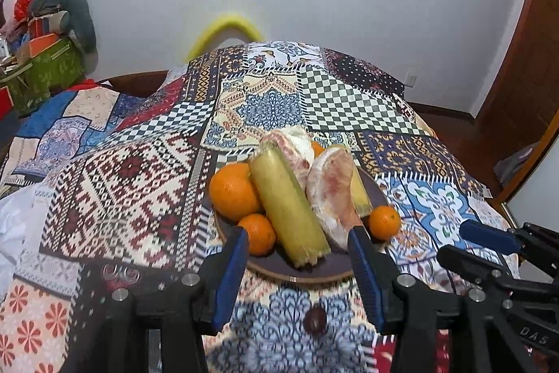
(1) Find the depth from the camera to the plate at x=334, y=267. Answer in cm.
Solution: Approximately 21.2 cm.
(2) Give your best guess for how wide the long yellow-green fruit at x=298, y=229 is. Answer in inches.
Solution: Approximately 1.4 in.
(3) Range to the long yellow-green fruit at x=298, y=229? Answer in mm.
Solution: Approximately 199 mm.
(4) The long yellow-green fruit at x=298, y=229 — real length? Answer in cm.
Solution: Approximately 10.8 cm.
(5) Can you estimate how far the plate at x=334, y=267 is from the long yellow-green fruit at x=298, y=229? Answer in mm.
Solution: Approximately 53 mm.
